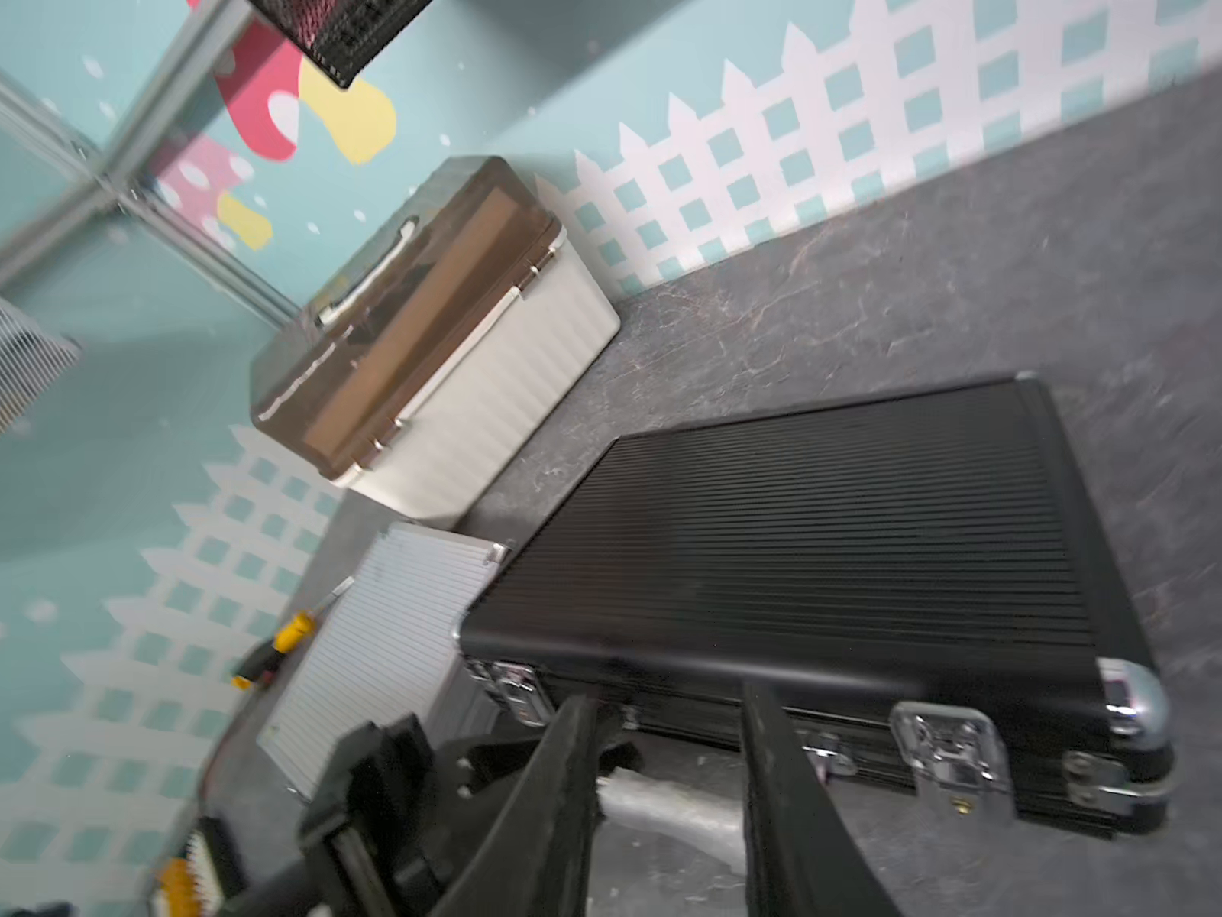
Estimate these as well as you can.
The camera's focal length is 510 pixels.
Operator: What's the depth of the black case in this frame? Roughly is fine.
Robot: It's roughly 23 centimeters from the lens.
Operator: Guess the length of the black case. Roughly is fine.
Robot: close to 31 centimeters
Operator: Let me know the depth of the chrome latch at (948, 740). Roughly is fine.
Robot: I'd estimate 16 centimeters.
